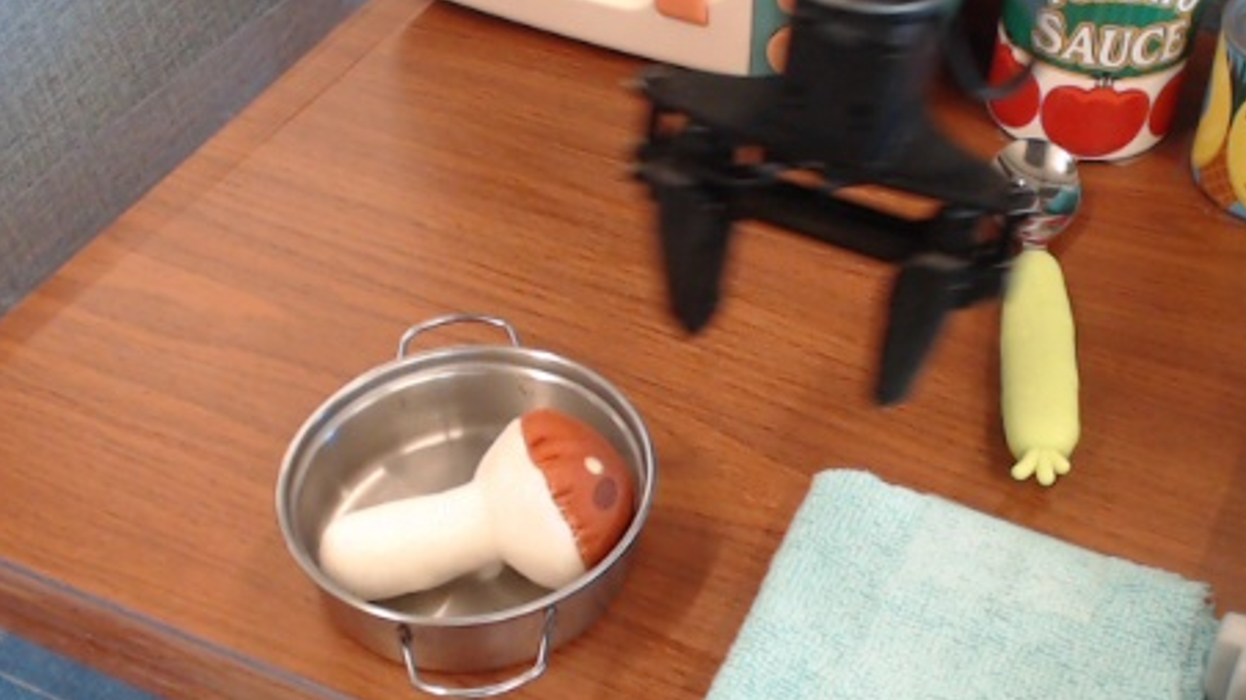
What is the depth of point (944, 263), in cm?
39.7
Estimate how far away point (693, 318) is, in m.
0.44
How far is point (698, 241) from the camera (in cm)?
42.1
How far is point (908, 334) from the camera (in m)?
0.41
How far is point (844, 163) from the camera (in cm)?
39.4
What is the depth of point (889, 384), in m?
0.43
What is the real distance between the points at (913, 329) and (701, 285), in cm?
6.1
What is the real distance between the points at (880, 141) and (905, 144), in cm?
1.8
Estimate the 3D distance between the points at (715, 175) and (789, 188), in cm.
1.9
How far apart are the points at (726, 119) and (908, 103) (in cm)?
4.3
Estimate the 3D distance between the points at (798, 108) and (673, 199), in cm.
4.2
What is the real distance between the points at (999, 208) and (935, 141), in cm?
2.7
